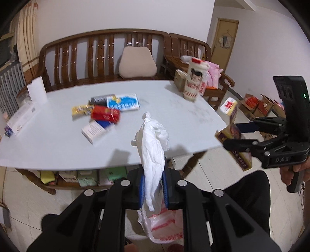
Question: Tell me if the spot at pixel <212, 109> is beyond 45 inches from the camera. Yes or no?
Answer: No.

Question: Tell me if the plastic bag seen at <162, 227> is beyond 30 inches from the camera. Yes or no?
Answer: No.

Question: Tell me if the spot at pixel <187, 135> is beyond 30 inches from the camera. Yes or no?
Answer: No.

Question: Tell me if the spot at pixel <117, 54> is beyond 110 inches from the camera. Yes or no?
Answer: No.

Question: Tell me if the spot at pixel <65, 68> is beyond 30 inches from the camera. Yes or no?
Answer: Yes.

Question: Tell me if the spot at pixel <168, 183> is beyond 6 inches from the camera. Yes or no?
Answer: No.

